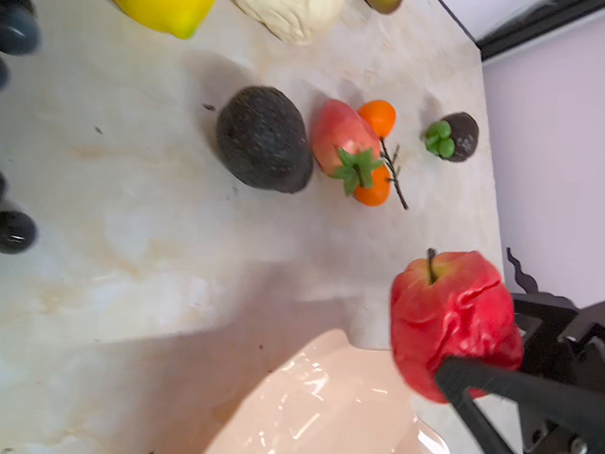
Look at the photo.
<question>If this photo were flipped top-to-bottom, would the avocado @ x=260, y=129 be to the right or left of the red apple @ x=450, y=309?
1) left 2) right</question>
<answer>1</answer>
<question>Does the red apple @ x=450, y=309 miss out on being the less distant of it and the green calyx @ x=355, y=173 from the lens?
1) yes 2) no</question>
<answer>2</answer>
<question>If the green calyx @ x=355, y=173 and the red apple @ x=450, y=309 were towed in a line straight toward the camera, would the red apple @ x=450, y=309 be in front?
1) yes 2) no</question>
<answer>1</answer>
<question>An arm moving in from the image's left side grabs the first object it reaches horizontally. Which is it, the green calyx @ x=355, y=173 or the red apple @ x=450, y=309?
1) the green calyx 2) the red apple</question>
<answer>1</answer>
